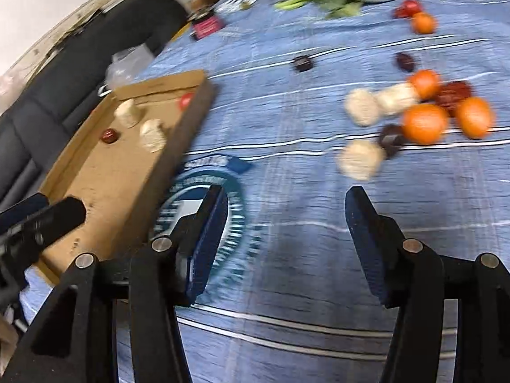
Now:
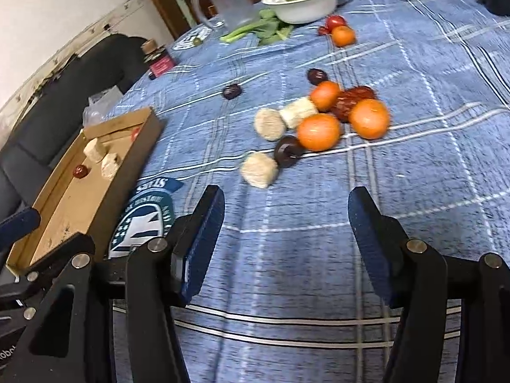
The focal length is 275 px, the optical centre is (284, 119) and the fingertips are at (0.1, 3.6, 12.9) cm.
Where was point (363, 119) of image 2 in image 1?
[472, 116]
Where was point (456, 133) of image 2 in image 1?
out of view
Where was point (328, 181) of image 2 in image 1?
[435, 179]
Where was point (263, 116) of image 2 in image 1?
[358, 97]
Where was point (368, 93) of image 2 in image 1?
[466, 89]
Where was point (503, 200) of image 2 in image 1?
out of view
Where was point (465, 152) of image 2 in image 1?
out of view
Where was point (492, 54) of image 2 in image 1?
out of view
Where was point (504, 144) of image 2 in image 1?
out of view
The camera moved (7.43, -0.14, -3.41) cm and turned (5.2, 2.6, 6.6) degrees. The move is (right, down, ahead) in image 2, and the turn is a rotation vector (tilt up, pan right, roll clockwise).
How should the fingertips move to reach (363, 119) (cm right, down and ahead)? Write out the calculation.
In image 1: (472, 116)
Lens distortion: too large to triangulate
Depth by eye ≈ 21.8 cm
Right of the camera = (x − centre x) × depth / focal length = (363 − 284) × 21.8 / 275 = 6.3 cm
Down from the camera = (y − centre y) × depth / focal length = (119 − 119) × 21.8 / 275 = 0.0 cm
From the fingertips = (right, down, depth) − fingertips = (6.3, 0.0, 21.8) − (0.1, 3.6, 12.9) = (6.2, -3.6, 8.9) cm
If I closed now, would that point be between the fingertips? no
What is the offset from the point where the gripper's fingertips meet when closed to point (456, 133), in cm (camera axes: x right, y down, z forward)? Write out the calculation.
In image 1: out of view, so can't triangulate
Depth by eye ≈ 19.3 cm
Right of the camera ≈ 14.1 cm
Down from the camera ≈ 1.2 cm
From the fingertips = (right, down, depth) − fingertips = (14.1, 1.2, 19.3) − (0.1, 3.6, 12.9) = (14.0, -2.4, 6.4) cm
If I closed now, would that point be between the fingertips? no
